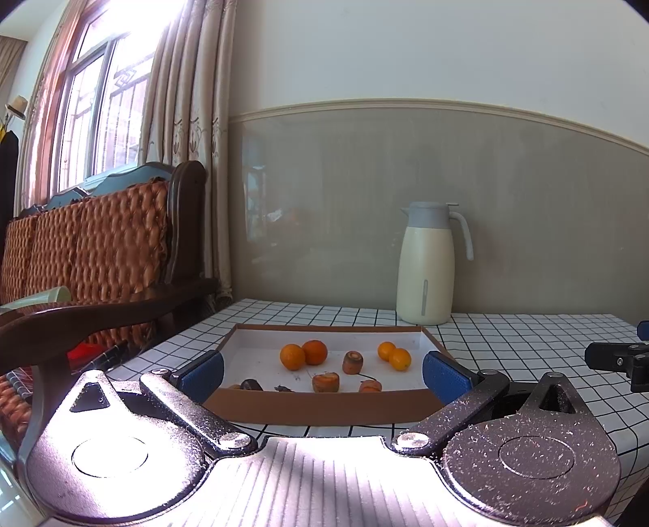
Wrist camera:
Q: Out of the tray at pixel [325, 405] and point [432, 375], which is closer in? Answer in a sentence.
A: Pretty sure it's point [432, 375].
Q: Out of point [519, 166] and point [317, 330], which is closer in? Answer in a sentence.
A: Pretty sure it's point [317, 330].
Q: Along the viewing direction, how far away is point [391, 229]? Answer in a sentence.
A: Point [391, 229] sits about 779 mm away.
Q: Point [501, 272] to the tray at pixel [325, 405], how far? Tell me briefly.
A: 649 mm
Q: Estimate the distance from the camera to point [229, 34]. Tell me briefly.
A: 716 mm.
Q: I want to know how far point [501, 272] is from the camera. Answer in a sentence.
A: I'd estimate 721 mm.
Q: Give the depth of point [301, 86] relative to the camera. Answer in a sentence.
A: The camera is 772 mm from point [301, 86].
